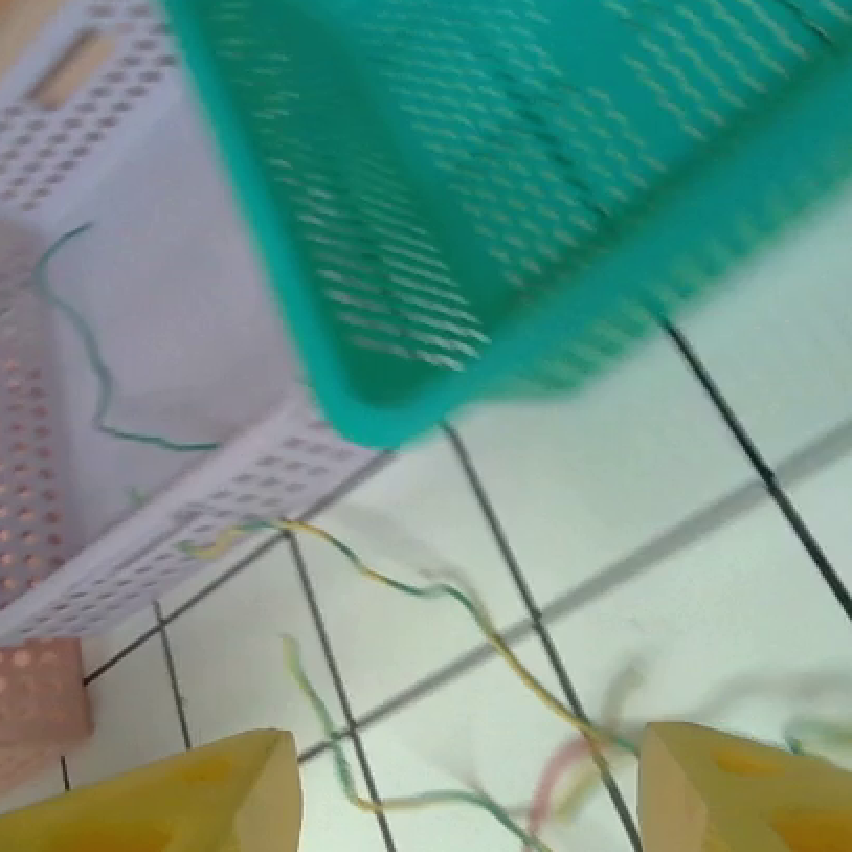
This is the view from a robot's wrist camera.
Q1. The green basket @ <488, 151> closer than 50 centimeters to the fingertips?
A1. yes

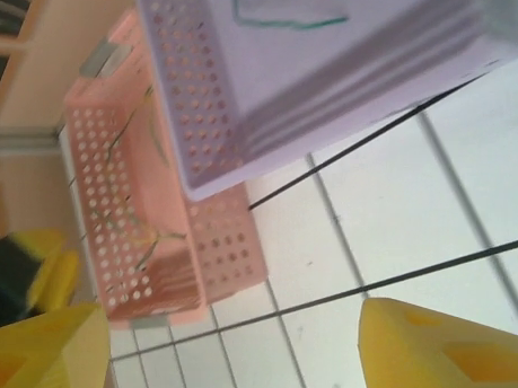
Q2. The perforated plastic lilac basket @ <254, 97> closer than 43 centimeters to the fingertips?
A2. yes

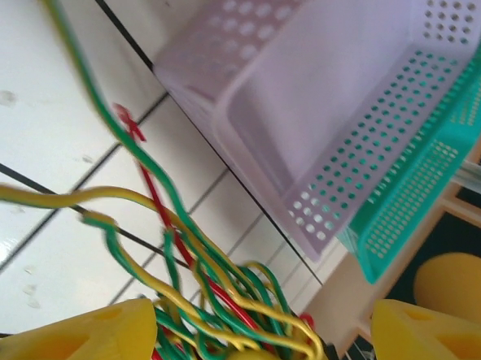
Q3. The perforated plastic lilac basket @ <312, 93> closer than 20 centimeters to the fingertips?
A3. no

